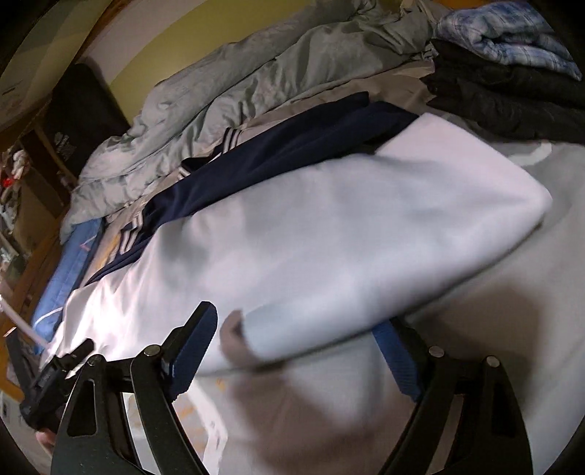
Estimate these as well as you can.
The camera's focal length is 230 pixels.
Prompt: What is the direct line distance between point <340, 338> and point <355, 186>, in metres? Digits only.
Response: 0.099

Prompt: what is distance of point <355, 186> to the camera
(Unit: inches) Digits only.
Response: 5.8

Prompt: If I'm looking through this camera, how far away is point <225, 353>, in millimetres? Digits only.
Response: 112

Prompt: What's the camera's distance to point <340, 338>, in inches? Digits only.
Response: 4.1

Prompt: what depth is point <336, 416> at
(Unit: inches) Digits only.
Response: 3.0

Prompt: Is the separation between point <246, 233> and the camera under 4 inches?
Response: No.

